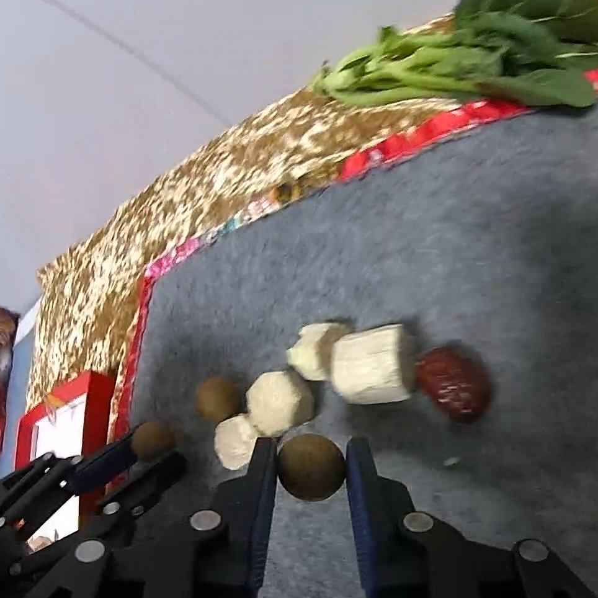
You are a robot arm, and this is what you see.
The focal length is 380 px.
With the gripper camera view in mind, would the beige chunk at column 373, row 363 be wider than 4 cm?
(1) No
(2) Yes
(1) No
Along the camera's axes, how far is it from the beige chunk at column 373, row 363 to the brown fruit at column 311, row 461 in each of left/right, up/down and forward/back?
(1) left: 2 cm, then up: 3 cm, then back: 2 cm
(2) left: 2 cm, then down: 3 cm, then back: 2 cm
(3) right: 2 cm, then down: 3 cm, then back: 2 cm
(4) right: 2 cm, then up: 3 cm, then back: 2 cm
(2) left: 2 cm, then down: 3 cm, then back: 2 cm
